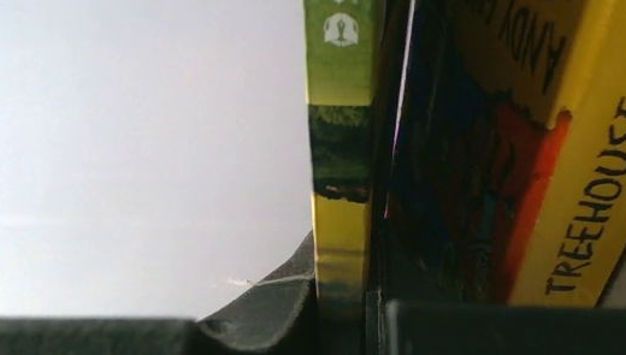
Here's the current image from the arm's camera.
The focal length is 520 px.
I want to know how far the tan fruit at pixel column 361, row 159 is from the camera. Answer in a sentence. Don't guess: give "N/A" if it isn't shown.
N/A
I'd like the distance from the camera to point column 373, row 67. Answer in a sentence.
Seen from the camera, point column 373, row 67 lies at a depth of 2.8 inches.
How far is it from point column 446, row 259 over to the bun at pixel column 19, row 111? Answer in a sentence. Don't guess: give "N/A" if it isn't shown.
N/A
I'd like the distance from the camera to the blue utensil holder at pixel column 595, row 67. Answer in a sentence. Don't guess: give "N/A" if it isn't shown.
N/A
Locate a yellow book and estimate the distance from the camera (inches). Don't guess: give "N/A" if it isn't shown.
column 592, row 116, 3.1 inches
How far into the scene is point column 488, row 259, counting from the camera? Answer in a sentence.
The range from the camera to point column 488, row 259 is 4.6 inches.
